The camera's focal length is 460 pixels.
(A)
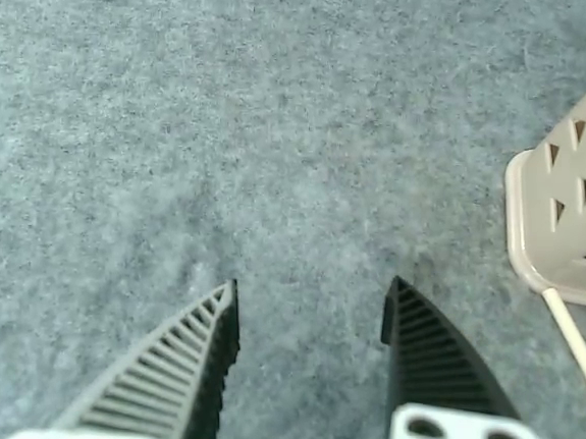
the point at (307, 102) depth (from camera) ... 0.221 meters.
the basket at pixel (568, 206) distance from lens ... 0.165 meters.
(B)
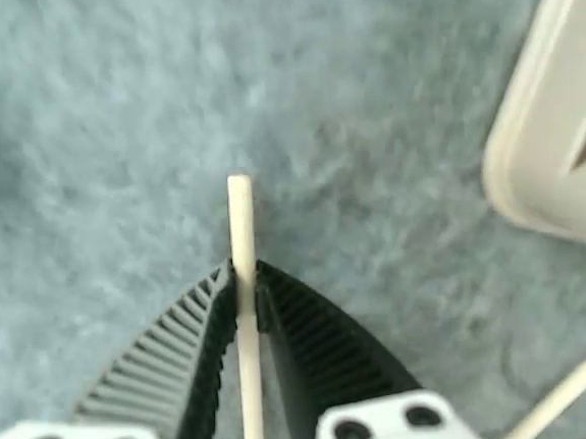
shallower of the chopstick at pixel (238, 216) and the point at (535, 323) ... The chopstick at pixel (238, 216).
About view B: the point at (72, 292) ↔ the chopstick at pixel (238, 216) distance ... 0.049 meters.
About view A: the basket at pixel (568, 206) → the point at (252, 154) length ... 0.126 meters.
